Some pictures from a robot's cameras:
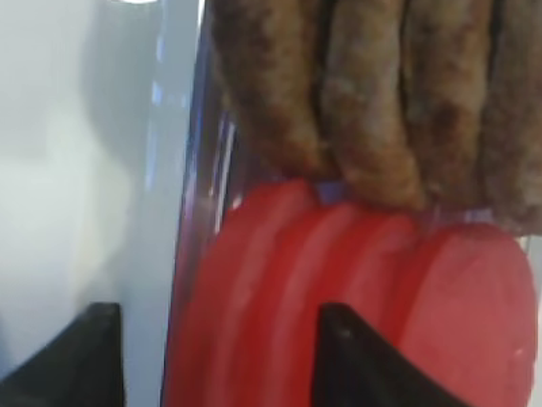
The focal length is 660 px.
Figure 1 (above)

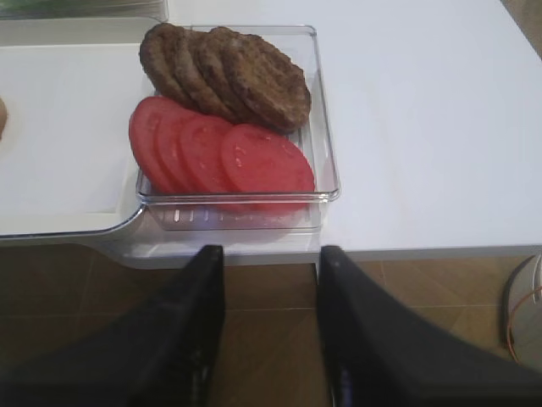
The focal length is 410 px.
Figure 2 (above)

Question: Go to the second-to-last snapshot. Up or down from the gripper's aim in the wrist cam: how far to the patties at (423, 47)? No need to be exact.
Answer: Target offset 5 cm up.

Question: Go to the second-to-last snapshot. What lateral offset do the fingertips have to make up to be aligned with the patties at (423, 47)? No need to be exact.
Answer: 4 cm to the right.

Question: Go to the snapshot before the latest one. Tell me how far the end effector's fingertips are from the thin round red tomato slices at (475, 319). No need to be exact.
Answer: The gap is 10 cm.

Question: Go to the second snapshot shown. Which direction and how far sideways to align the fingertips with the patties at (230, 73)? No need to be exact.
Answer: My estimate is 3 cm to the left.

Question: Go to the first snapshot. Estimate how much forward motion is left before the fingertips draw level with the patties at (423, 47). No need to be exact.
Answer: 3 cm or so.

